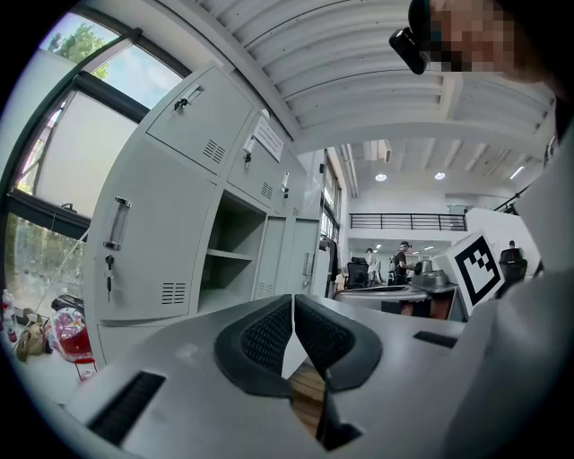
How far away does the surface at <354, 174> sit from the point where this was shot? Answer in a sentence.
The depth is 5.36 metres.

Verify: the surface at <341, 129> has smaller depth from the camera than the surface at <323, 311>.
no

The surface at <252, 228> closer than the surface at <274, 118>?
yes

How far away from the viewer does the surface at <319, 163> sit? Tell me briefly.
2.67 metres, roughly.

